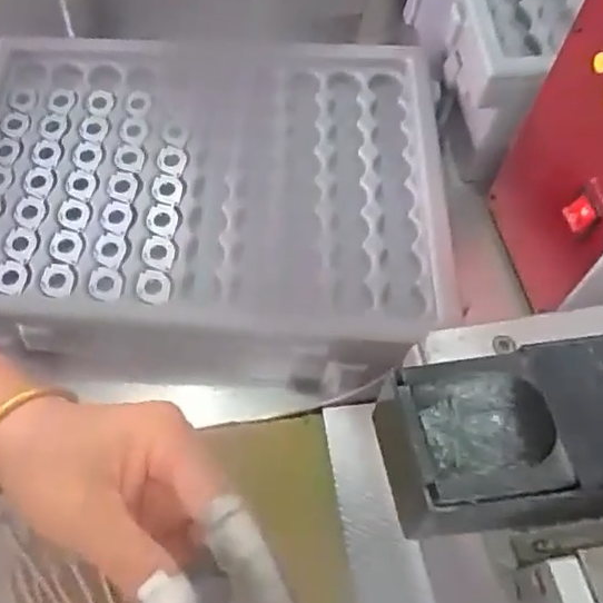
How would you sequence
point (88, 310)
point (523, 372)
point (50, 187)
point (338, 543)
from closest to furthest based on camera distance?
point (523, 372)
point (338, 543)
point (88, 310)
point (50, 187)

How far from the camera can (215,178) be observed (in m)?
0.527

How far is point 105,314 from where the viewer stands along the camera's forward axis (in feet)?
1.520

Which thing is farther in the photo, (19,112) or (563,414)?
(19,112)

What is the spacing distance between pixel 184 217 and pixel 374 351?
17.5 cm

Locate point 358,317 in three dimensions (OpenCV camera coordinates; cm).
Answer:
(3.6, 0.9, 47.9)

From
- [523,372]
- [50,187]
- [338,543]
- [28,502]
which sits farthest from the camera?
[50,187]

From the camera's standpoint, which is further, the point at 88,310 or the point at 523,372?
the point at 88,310

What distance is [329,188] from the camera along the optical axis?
1.763 ft

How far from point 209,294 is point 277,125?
0.170 metres

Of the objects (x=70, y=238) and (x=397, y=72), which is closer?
(x=70, y=238)

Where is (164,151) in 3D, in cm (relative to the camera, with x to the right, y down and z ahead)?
(-11.5, -12.4, 53.2)

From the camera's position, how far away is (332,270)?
0.503 m

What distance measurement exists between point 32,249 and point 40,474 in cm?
28.1

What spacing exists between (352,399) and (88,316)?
187 millimetres

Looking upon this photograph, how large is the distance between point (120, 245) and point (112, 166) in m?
0.078

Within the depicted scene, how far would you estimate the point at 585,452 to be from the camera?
0.266m

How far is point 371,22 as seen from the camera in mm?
703

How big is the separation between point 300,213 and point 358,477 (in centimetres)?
20.1

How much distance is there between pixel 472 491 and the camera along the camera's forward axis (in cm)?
26.2

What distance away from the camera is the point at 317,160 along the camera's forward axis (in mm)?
545

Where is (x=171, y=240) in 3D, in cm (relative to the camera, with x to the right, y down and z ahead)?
(-10.0, -4.7, 50.0)

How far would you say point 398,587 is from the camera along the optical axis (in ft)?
1.359
